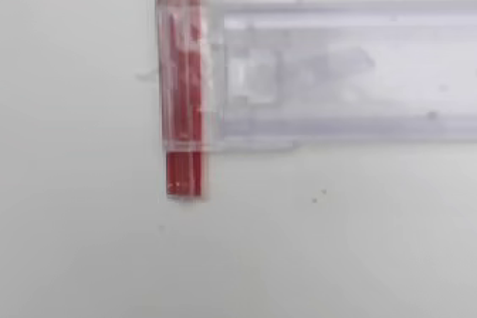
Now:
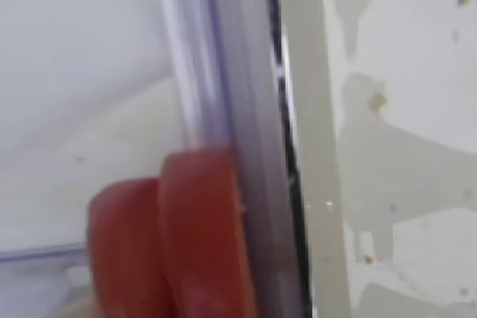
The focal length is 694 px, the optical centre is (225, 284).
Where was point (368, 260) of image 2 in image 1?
out of view
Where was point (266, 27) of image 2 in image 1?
out of view
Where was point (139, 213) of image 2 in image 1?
out of view
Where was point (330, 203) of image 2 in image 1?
out of view
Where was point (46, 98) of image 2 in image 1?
out of view
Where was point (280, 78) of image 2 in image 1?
out of view
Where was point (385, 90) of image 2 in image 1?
out of view
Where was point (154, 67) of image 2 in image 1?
out of view
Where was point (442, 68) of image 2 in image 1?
out of view
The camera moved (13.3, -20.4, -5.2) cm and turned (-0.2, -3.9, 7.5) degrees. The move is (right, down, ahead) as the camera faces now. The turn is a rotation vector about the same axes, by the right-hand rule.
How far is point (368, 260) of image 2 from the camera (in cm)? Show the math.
Match in image 1: out of view, so can't triangulate
Estimated depth ~ 16.2 cm
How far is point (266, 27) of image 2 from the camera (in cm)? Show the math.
Match in image 1: out of view, so can't triangulate
Estimated depth ~ 14.5 cm
